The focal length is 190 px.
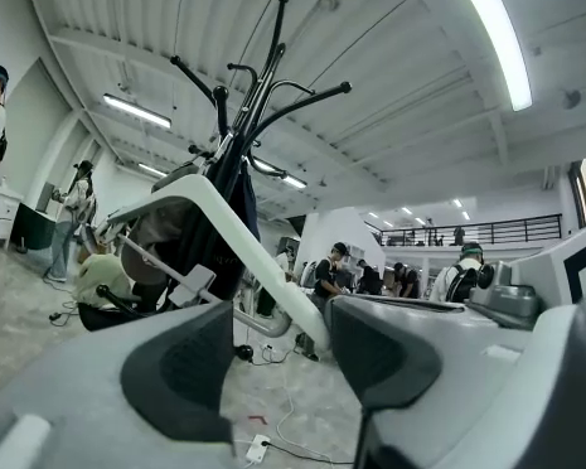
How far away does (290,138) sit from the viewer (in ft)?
7.948

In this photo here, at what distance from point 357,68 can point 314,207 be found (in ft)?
10.148

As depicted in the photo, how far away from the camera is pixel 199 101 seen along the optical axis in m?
2.164

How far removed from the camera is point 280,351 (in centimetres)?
252.3

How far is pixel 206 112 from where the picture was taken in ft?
7.905

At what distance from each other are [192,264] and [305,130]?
8.634 ft

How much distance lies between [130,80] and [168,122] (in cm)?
95.1

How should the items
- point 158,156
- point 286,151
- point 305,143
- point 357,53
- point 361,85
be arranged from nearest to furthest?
point 357,53 < point 361,85 < point 305,143 < point 286,151 < point 158,156

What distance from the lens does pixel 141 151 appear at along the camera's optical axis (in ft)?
11.268

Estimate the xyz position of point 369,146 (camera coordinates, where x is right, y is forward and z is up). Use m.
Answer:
(1.138, 2.499, 1.255)

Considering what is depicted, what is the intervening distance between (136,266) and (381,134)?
2.757 metres

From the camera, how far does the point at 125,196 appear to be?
3.574 m

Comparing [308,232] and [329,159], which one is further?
[308,232]

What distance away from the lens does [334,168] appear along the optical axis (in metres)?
3.061

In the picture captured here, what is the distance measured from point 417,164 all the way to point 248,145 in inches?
122.49

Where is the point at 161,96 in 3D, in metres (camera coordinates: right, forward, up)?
(-2.009, 2.081, 2.073)

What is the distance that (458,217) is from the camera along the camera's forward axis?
11.768 ft

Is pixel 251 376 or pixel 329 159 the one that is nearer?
pixel 251 376

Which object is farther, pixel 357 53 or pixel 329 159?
pixel 329 159

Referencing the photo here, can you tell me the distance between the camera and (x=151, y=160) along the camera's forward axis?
3.574m

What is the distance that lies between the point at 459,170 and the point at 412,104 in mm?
1532

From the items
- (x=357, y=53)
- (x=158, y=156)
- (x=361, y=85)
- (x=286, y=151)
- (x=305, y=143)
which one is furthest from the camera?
(x=158, y=156)

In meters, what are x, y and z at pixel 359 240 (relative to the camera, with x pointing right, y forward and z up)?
(1.570, 4.386, -0.151)
